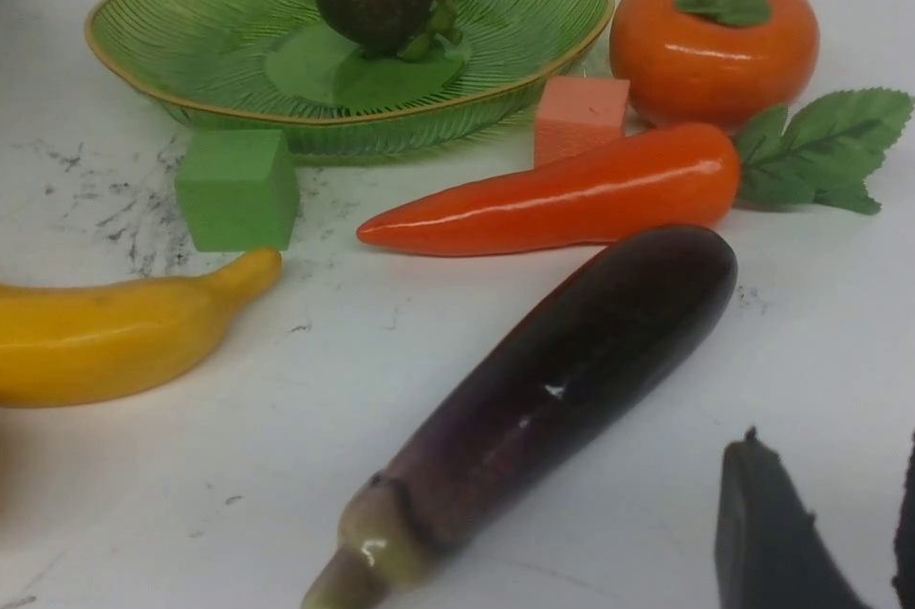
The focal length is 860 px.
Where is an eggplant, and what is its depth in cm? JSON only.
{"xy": [625, 320], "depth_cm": 25.2}
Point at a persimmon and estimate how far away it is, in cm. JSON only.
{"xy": [714, 30], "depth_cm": 34.6}
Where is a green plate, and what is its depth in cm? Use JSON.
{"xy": [208, 30], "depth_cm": 44.3}
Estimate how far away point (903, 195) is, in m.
0.357
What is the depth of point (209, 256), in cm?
33.7
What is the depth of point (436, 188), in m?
0.366
